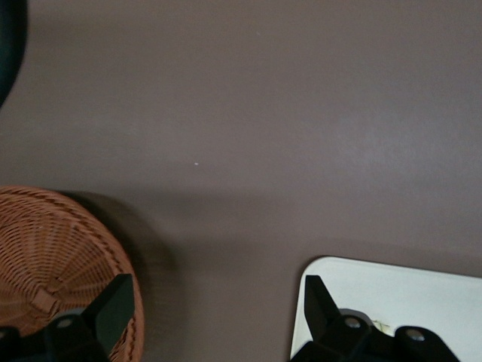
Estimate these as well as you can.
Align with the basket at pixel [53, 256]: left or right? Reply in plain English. Going by the photo, left.
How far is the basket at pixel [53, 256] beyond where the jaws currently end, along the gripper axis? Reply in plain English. That'd be 18.9 centimeters.
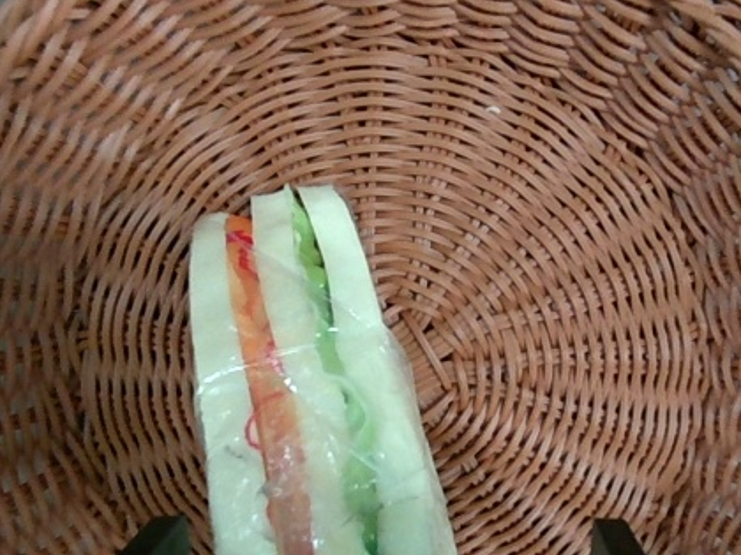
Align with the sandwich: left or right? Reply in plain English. Going by the photo, left.
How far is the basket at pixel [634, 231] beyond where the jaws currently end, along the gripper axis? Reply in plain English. That'd be 7.6 centimeters.
